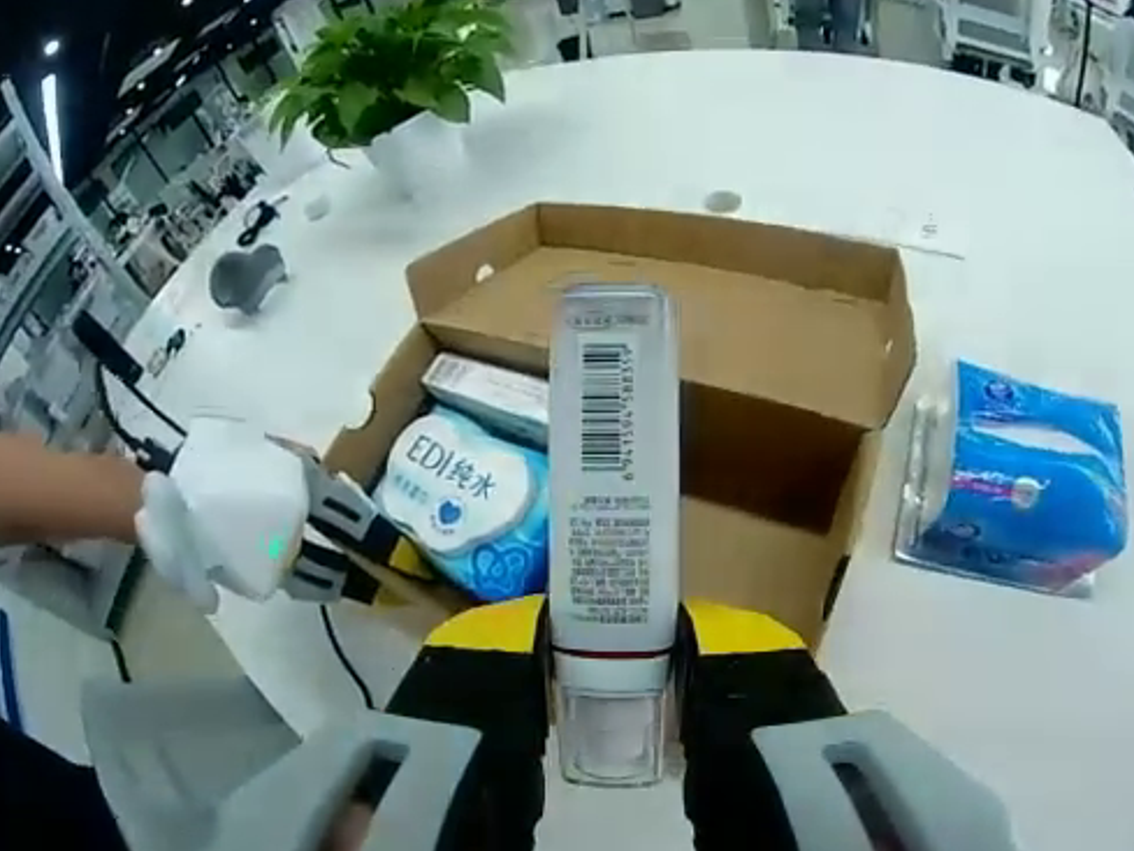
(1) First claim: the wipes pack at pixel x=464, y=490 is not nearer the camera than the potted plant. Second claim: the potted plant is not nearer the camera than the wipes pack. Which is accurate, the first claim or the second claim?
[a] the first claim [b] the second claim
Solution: b
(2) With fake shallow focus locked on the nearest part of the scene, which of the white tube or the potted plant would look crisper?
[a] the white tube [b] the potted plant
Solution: a
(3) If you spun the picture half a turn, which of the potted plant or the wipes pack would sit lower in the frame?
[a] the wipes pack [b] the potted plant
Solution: b
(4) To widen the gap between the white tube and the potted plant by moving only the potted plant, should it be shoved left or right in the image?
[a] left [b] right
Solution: a
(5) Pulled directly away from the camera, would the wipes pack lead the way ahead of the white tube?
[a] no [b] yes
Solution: b
